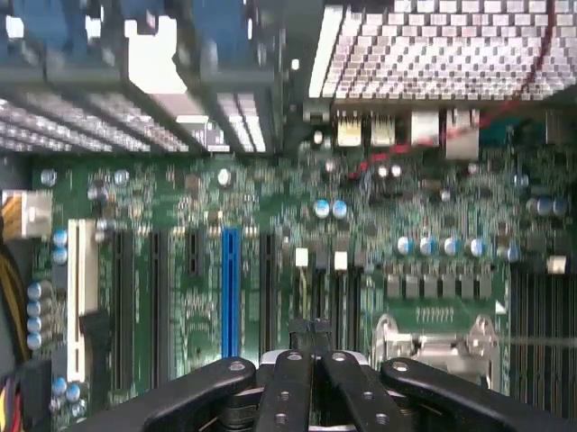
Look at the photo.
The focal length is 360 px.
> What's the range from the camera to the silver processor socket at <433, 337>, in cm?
Depth: 19.9 centimeters.
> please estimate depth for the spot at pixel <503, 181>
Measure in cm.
Looks like 20.4 centimeters.
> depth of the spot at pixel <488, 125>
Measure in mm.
Depth: 193 millimeters.
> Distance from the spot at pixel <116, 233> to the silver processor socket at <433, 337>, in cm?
~18.6 centimeters
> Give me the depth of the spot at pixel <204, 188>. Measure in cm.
Looks like 20.3 centimeters.
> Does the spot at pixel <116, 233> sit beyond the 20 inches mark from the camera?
no
